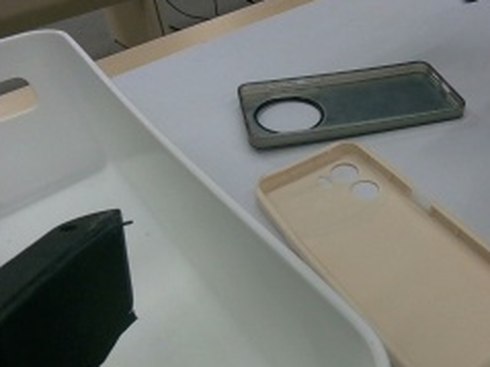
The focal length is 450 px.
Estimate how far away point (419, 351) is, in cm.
19.8
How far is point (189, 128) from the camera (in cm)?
34.3
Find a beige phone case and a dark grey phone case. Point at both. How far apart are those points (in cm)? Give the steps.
Beige phone case: pixel (404, 275), depth: about 22.9 cm
Dark grey phone case: pixel (355, 101), depth: about 35.6 cm
Gap across the image: about 11.7 cm
Depth gap = 35.6 - 22.9 = 12.7 cm
Straight-line distance = sqrt(gap across the image^2 + depth gap^2) = sqrt(11.7^2 + 12.7^2) = 17.3 cm
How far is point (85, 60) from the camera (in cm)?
22.3
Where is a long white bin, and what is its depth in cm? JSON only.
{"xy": [181, 167], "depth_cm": 16.1}
